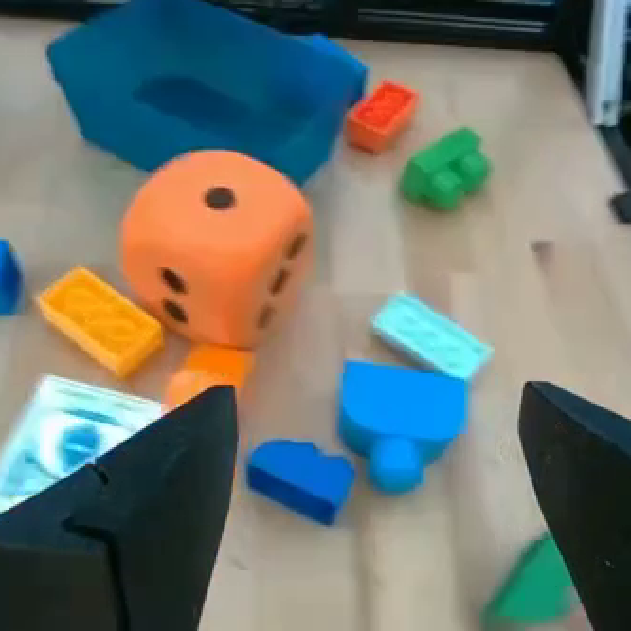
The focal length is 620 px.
Input: closest to fingertips? the pale mint block near (429, 336) / the blue block near (398, 414)
Output: blue block
Input: Is the gripper to the left of the orange die in the image? Write 1 for yes and 0 for no.
Output: 0
Input: How far into the scene is the orange block near (101, 317), counting from the camera? Report lengths in cm.
Output: 33
Input: Lateral offset direction of the orange block near (101, 317) relative to the TCP: left or right?
Output: left
